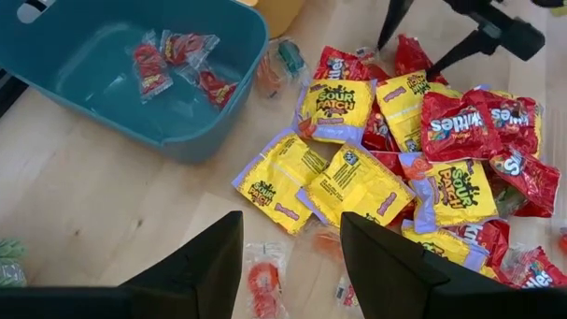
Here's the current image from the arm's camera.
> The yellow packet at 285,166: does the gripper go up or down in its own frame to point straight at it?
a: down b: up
a
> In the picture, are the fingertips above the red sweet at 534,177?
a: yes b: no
b
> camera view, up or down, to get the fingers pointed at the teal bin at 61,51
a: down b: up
b
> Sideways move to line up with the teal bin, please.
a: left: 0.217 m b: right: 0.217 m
a
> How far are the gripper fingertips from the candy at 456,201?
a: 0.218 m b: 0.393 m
a
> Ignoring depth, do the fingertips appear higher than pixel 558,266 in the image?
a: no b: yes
b
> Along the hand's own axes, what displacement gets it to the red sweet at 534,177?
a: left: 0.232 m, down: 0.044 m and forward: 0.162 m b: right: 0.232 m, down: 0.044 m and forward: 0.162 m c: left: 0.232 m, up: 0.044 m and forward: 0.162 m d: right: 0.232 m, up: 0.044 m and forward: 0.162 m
b
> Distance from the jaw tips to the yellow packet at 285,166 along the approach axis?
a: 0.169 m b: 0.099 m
a
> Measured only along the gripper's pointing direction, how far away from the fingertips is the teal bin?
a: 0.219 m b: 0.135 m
a
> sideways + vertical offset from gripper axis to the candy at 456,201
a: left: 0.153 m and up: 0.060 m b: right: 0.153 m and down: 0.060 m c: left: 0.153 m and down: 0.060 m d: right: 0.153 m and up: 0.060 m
b
